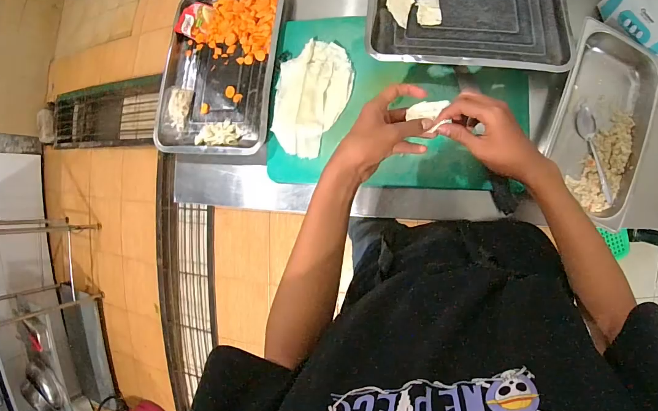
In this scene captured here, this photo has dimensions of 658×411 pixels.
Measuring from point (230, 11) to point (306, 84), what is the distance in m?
0.249

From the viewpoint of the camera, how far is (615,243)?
101.1 cm

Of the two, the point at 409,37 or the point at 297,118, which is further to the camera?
the point at 297,118

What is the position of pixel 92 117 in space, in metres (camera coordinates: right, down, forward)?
(-1.391, -0.481, 1.829)

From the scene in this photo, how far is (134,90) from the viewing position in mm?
1778

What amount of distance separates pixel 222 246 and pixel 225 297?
232mm

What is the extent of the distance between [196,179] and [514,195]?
570 millimetres

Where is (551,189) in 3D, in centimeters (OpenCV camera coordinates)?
(26.4, -1.7, 39.4)

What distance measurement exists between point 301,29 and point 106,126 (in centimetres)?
165.2

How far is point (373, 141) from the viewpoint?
0.438 metres

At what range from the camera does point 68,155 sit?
187.8cm

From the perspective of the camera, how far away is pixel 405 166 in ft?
1.941

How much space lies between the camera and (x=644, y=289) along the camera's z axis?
1138mm

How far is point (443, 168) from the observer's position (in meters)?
0.574

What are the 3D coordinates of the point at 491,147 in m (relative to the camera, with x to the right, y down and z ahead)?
(0.194, -0.070, 0.419)

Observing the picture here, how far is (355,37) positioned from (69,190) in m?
2.105

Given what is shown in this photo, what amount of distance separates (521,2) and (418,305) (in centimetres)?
55.2

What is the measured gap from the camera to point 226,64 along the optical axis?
0.688m

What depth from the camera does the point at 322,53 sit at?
2.033 ft
